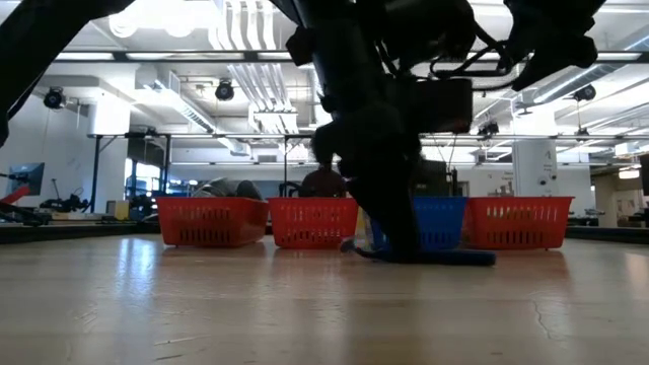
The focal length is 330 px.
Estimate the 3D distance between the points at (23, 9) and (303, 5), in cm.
30.3
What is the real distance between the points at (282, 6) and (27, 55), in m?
0.287
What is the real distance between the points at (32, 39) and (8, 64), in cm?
3.8
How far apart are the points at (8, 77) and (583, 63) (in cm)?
69.7
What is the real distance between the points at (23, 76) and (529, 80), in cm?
62.3
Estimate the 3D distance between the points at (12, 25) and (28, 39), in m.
0.019
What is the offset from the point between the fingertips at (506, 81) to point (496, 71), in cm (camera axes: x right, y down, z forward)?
-2.3, -0.7, -1.9
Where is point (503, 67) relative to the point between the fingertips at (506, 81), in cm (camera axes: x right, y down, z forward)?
-1.9, -1.0, -2.7
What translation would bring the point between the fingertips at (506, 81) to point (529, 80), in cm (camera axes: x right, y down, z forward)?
3.4, -0.3, 0.5
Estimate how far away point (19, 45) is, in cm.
35.0
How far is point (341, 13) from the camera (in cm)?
32.0
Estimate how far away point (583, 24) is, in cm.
39.5
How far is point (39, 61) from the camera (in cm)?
37.4
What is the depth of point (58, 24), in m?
0.362
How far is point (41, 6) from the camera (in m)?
0.345
